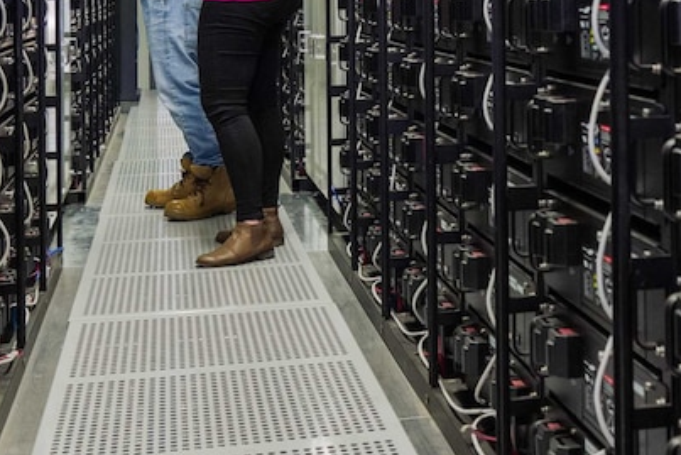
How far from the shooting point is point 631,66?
80.2 inches

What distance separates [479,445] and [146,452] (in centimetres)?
88

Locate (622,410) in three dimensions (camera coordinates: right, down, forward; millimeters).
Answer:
(450, 291, 1939)

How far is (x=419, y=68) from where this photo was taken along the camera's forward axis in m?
3.79

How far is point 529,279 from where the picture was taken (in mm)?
2986

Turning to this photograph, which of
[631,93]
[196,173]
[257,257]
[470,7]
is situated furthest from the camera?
[196,173]

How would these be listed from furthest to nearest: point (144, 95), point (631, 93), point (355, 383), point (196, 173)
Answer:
point (144, 95) → point (196, 173) → point (355, 383) → point (631, 93)

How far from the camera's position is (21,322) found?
155 inches

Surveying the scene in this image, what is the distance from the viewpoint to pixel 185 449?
330 centimetres

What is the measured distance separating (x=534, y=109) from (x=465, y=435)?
0.98m

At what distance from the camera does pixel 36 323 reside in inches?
173

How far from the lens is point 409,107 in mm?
4146

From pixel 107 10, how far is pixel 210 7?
5.69m

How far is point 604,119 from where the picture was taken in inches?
90.8

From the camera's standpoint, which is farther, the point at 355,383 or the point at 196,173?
the point at 196,173

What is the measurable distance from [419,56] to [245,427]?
1246mm

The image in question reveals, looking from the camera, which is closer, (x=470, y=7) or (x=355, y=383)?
(x=470, y=7)

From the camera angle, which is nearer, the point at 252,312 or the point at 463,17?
the point at 463,17

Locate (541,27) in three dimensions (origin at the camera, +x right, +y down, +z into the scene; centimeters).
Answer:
(41, -41, 245)

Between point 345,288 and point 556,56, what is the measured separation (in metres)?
2.49

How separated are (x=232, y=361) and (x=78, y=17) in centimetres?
390

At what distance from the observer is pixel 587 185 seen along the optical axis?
8.04ft

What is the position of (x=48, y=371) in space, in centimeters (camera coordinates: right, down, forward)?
(-92, 45, 399)
